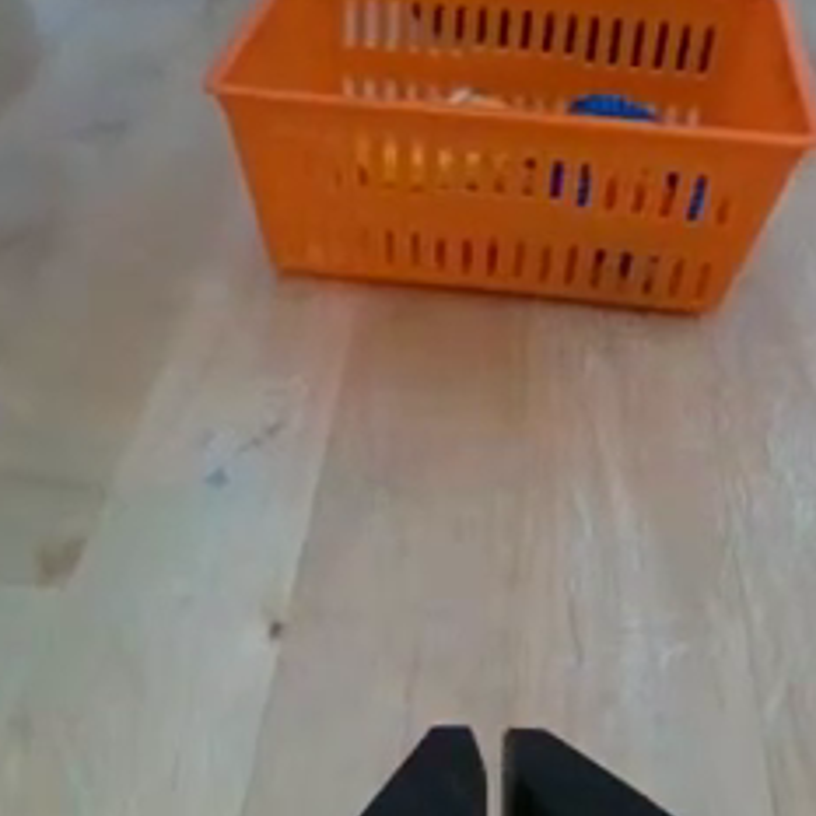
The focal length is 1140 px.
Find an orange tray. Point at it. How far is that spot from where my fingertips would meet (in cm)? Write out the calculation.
Where the fingertips would meet: at (482, 766), depth ≈ 11.0 cm
Orange tray: at (516, 131), depth ≈ 28.3 cm
Forward = object depth − fingertip depth = 28.3 − 11.0 = 17.3 cm
Right of the fingertips ≈ 2.5 cm
Down from the fingertips ≈ -12.8 cm
Distance = √(forward² + right² + down²) = √(17.3² + 2.5² + (-12.8)²) = 21.7 cm
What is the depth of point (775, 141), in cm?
27.2
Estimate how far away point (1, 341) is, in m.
0.311
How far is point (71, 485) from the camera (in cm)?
27.0
